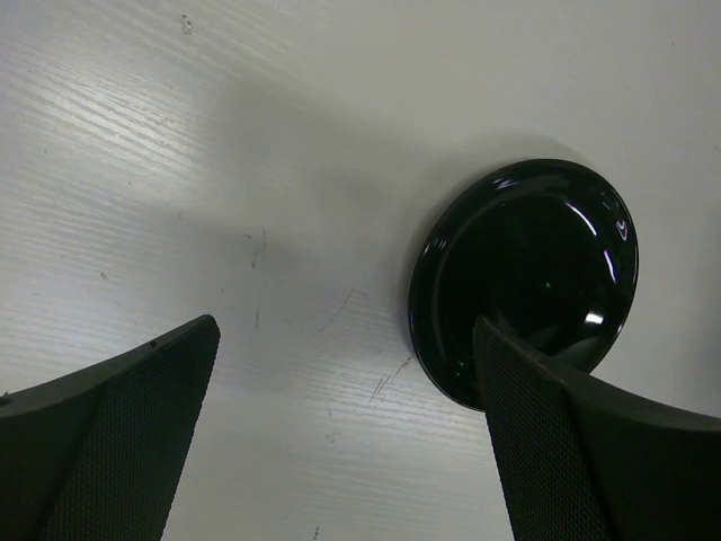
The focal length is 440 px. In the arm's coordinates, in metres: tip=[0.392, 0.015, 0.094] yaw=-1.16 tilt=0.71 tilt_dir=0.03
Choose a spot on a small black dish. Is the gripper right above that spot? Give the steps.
Small black dish: at (532, 253)
Spot straight below the gripper: (301, 272)
Gap right in the image ≈ 0.129 m
Gap up in the image ≈ 0.005 m
Image right, in the arm's axes = (cos(yaw), sin(yaw)) = (cos(-1.16), sin(-1.16)) = (0.399, -0.917)
Image up, in the arm's axes = (-sin(yaw), cos(yaw)) = (0.917, 0.399)
Move = gap right * image right + gap up * image up = 0.129 * (0.399, -0.917) + 0.005 * (0.917, 0.399) = (0.056, -0.116) m
Goal = tip + move = (0.392, 0.015) + (0.056, -0.116) = (0.448, -0.101) m
Length of the move = sqrt(0.056^2 + (-0.116)^2) = 0.129 m
Lined up (within 0.02 m)? 0.129 >= 0.02, so no
